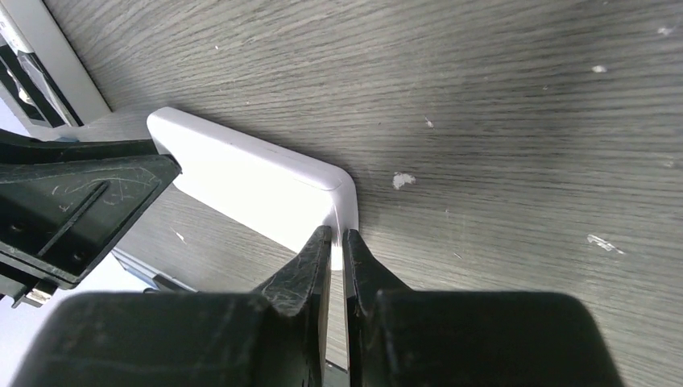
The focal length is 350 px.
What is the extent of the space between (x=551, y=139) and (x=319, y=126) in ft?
0.269

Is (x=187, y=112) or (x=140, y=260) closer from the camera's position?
(x=187, y=112)

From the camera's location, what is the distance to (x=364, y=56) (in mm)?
110

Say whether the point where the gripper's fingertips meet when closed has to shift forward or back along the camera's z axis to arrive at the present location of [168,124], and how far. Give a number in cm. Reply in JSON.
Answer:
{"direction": "forward", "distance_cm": 3.5}

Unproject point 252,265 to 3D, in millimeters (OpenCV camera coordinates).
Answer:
(-71, 55, 270)

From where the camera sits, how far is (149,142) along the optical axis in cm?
21.4

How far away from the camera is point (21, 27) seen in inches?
8.41

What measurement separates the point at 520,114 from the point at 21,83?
0.377 m

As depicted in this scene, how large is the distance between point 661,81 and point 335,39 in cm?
8.4

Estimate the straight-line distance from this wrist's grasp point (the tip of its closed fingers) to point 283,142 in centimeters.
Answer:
4.9

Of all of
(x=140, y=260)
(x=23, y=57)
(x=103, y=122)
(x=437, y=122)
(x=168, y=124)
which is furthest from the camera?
(x=140, y=260)

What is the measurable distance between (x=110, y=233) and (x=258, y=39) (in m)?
0.140

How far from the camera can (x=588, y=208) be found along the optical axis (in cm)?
9.6

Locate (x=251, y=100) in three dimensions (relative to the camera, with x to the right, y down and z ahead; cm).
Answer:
(-4.1, -4.2, 15.6)

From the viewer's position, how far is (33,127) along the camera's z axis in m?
0.432

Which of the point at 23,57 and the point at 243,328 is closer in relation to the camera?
the point at 243,328

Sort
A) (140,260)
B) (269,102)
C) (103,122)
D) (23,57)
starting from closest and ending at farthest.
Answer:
(269,102) < (23,57) < (103,122) < (140,260)

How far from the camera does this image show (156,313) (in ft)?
0.110

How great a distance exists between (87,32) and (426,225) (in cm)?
23.1

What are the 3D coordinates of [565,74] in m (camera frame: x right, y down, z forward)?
(0.053, -0.028, 0.082)

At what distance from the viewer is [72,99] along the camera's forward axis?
9.36 inches

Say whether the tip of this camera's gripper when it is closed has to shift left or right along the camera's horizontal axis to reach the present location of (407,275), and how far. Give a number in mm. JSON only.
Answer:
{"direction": "right", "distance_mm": 33}

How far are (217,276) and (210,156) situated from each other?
0.206m

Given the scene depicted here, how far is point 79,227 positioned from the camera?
18.5 centimetres

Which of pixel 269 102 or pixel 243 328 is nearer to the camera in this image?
pixel 243 328

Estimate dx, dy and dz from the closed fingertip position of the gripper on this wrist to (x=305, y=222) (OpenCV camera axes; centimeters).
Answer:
(-1.4, -0.5, 0.6)

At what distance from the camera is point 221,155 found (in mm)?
168
